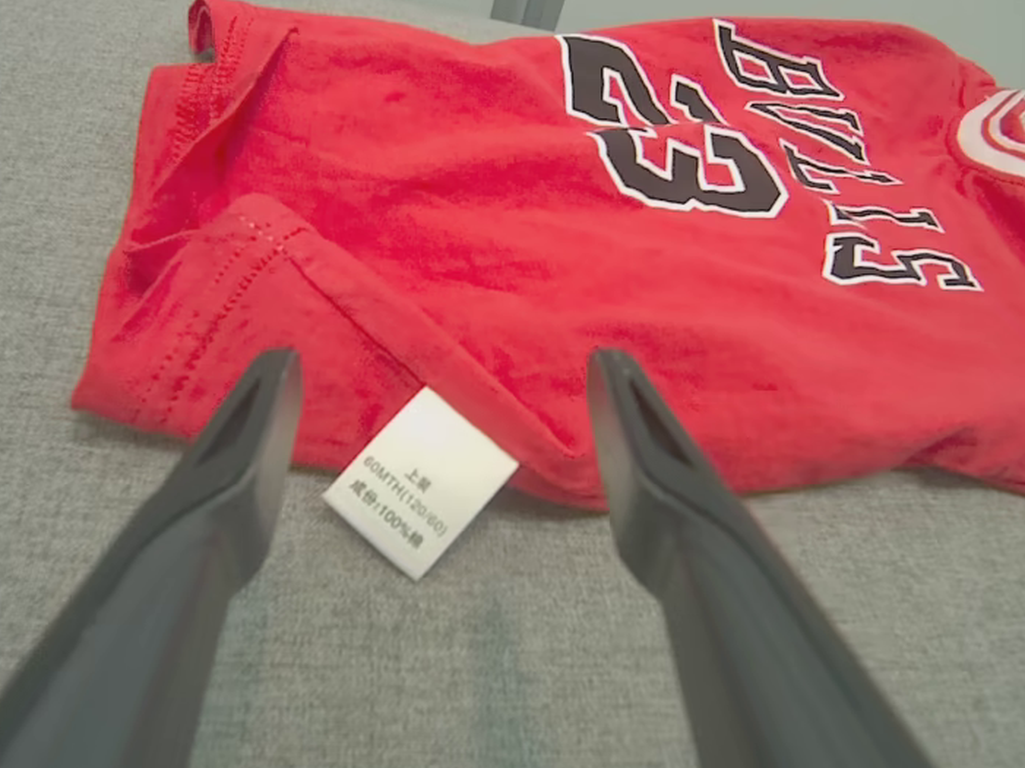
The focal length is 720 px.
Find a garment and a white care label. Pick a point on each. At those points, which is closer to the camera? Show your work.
Garment: pixel (750, 199), depth ≈ 25.5 cm
White care label: pixel (413, 489), depth ≈ 14.4 cm
Compare the depths: 14.4 < 25.5
Closer: white care label
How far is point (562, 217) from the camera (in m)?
0.219
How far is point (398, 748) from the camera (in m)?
0.124
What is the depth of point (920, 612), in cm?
16.0
